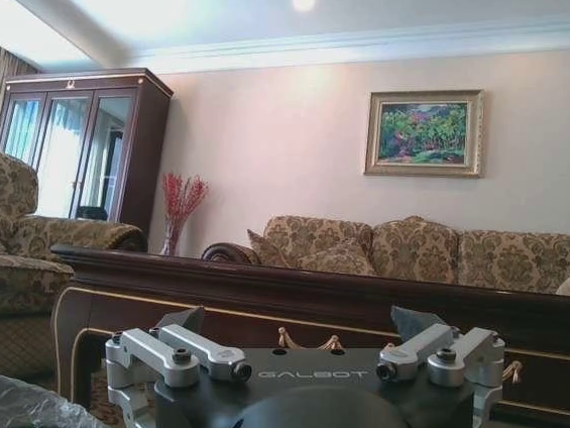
Query: Is the liner at column 12, row 424 or is the spot at pixel column 266, row 257 the farther one from the camera?
Result: The spot at pixel column 266, row 257 is farther.
Query: Find the depth of the spot at pixel column 546, row 253.
Result: The depth is 2.27 m.
Query: Could you work out the distance between the spot at pixel column 520, row 74 and the spot at pixel column 69, row 159?
Result: ~3.61 m
Query: What is the depth value of the spot at pixel column 535, row 237?
Result: Somewhere near 2.33 m.
Query: Find the depth of the spot at pixel column 473, row 140.
Result: Depth: 2.81 m.
Query: If you measured from the camera, how much farther would the spot at pixel column 69, row 159 be than the spot at pixel column 520, row 74?
Result: Around 0.55 m deeper.
Query: distance from camera to the spot at pixel column 80, row 301?
Result: Somewhere near 0.99 m.
Query: Between the liner at column 12, row 424 and the spot at pixel column 80, row 301, how far is it?
Result: Roughly 0.54 m in a straight line.
